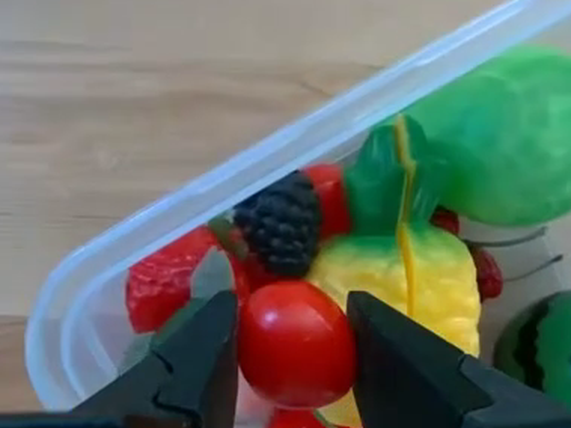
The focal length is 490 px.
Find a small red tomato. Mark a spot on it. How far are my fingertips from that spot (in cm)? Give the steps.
Where the fingertips would meet: at (302, 317), depth ≈ 11.0 cm
Small red tomato: at (296, 344), depth ≈ 9.2 cm
Forward = object depth - fingertip depth = 9.2 - 11.0 = -1.8 cm
Right of the fingertips ≈ -0.3 cm
Down from the fingertips ≈ 0.2 cm
Straight-line distance = √(forward² + right² + down²) = √((-1.8)² + (-0.3)² + 0.2²) = 1.8 cm
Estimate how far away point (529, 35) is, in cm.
16.7
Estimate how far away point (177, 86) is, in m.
0.16
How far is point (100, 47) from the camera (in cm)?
15.5
